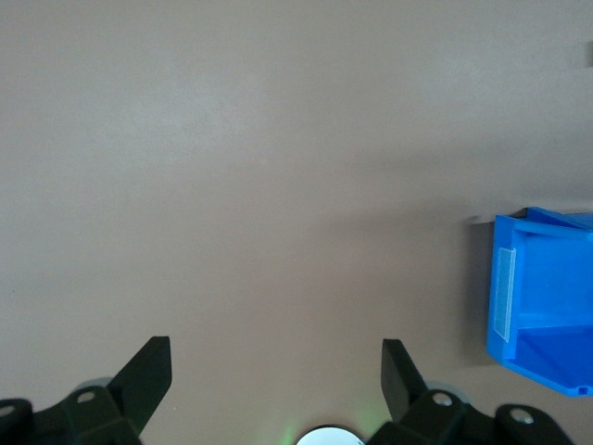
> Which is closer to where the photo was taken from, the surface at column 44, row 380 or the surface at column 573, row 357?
surface at column 573, row 357
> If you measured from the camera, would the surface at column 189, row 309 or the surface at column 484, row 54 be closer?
surface at column 484, row 54
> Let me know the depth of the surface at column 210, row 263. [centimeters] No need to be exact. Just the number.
62
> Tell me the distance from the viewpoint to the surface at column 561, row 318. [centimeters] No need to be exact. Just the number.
63
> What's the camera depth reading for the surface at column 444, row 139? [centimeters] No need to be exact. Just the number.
56
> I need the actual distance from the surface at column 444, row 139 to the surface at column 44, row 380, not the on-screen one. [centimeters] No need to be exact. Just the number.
85
